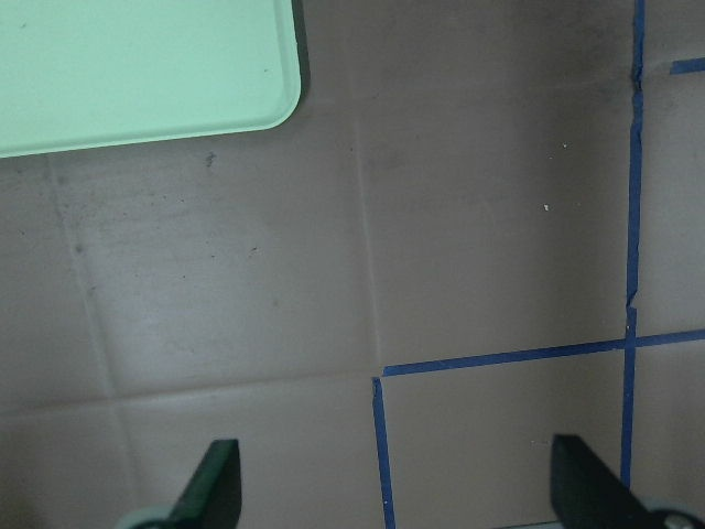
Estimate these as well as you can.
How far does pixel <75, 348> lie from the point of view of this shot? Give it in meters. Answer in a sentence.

The range from the camera to pixel <75, 348> is 0.454 metres.

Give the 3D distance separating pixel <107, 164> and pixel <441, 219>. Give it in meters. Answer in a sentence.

The actual distance between pixel <107, 164> and pixel <441, 219> is close to 0.278 metres.

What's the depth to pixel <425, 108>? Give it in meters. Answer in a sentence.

Along the camera's viewing axis, pixel <425, 108> is 0.412 metres out.

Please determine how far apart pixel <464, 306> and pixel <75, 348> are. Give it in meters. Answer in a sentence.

The segment joining pixel <464, 306> and pixel <75, 348> has a length of 0.348 metres.

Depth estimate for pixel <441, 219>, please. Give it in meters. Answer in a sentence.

From the viewpoint of this photo, pixel <441, 219> is 0.437 metres away.

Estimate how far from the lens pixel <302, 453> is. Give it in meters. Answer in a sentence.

The camera is separated from pixel <302, 453> by 0.491 metres.

